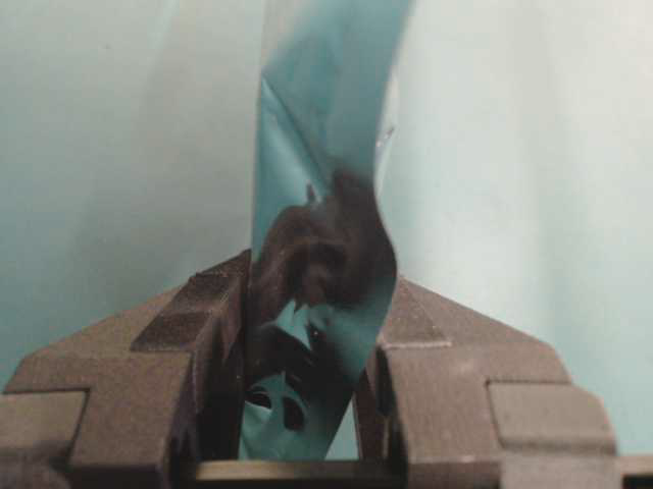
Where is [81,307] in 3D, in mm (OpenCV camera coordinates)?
(-56, 16, 157)

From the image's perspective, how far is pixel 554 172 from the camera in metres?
0.204

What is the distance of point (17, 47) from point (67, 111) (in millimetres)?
28

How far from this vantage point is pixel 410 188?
193 millimetres

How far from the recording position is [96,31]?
0.637 ft

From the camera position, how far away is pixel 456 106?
0.208m

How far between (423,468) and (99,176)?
0.415 ft

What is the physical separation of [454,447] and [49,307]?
11.2cm

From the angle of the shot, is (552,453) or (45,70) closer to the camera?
(552,453)

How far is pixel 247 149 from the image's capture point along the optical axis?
0.183m

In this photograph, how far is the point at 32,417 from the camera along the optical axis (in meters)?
0.081

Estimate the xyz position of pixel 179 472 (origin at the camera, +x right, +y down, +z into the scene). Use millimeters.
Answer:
(-18, 30, 84)

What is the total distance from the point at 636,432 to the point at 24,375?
151 mm

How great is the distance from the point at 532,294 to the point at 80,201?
12.6cm

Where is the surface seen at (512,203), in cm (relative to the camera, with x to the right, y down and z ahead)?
(6.0, -1.1, 19.7)

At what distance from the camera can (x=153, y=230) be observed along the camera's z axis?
0.551 ft

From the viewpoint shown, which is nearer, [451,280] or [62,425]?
[62,425]

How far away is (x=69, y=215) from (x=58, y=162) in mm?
16

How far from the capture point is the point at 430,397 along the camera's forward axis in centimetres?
8.4

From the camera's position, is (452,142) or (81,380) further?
(452,142)

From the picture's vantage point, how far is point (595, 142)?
0.696 ft
